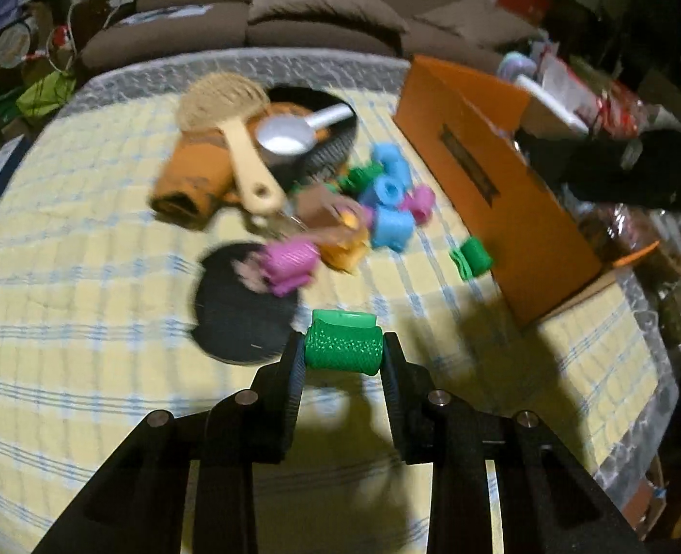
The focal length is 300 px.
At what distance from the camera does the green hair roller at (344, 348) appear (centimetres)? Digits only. 11.0
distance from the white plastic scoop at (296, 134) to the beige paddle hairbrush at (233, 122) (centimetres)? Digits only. 5.3
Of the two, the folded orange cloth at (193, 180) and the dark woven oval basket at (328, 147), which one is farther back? dark woven oval basket
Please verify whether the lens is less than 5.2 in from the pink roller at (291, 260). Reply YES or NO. NO
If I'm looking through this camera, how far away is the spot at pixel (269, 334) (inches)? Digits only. 6.6
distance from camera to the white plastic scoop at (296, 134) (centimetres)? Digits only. 21.7
